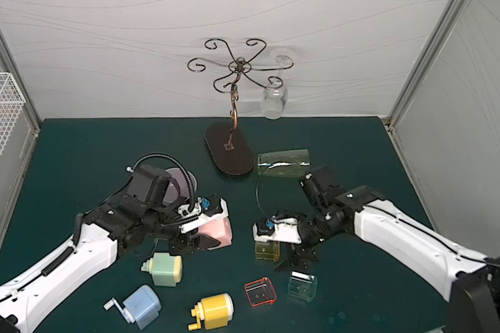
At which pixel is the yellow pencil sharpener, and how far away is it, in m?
(212, 311), 0.774 m
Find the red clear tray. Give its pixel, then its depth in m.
(261, 292), 0.879 m
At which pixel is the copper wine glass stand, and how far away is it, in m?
(229, 144), 1.142 m
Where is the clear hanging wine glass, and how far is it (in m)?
(275, 97), 1.006 m
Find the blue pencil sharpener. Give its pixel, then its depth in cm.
(143, 306), 78.4 cm
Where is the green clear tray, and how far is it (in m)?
(300, 284), 0.917 m
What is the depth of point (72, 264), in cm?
50.8
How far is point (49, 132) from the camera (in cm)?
122.0
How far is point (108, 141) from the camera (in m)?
1.19
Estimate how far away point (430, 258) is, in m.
0.50
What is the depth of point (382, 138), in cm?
121.7
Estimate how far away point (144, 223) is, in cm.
62.8
